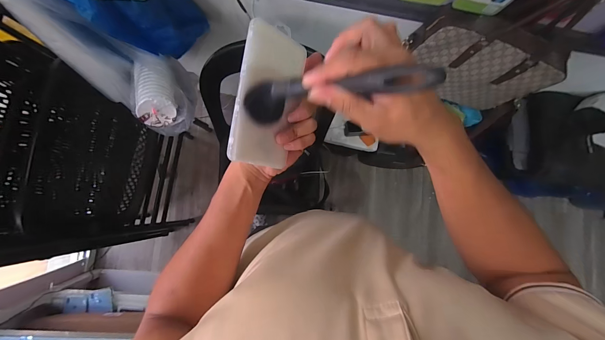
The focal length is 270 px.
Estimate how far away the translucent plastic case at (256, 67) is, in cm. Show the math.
Opposite edges: (278, 28), (252, 165)
Physical span parallel to the image plane ≈ 16.8 cm
Span in pixels = √((278 − 252)² + (165 − 28)²) = 139 px
Depth = focal length × physical span ÷ span in pixels = 270 × 16.8 ÷ 139 = 32.6 cm
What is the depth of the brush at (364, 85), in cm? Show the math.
Opposite edges: (247, 112), (444, 68)
Physical span parallel to the image plane ≈ 19.6 cm
Span in pixels = √((444 − 247)² + (112 − 68)²) = 202 px
Depth = focal length × physical span ÷ span in pixels = 270 × 19.6 ÷ 202 = 26.2 cm
